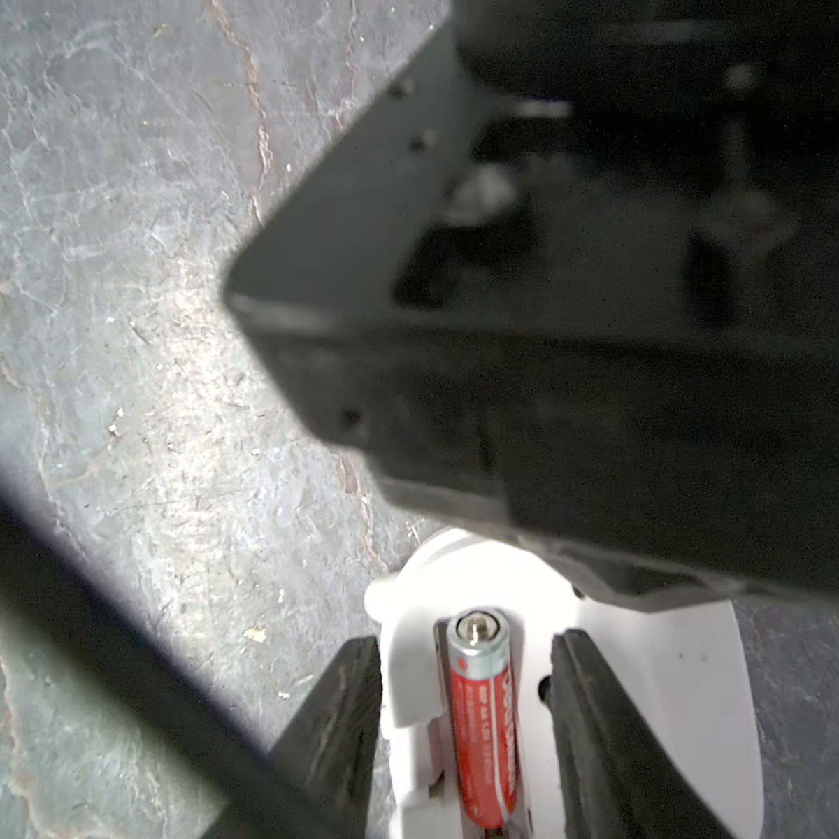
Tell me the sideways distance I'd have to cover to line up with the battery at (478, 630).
right by 0.1 in

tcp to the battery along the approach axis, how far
approx. 0.6 in

